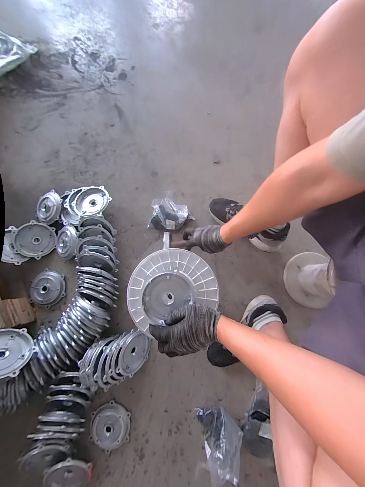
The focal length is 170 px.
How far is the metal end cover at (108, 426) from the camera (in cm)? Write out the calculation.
Opposite edges: (110, 401), (109, 453)
Physical size ≈ 16.5 cm
Size in pixels = √((110 - 109)² + (453 - 401)²) = 52 px
Distance from the camera = focal length · physical size / size in pixels = 170 · 16.5 / 52 = 53.9 cm
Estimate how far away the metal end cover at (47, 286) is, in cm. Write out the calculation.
Opposite edges: (47, 269), (47, 308)
Physical size ≈ 14.2 cm
Size in pixels = 308 - 269 = 39 px
Distance from the camera = focal length · physical size / size in pixels = 170 · 14.2 / 39 = 61.9 cm
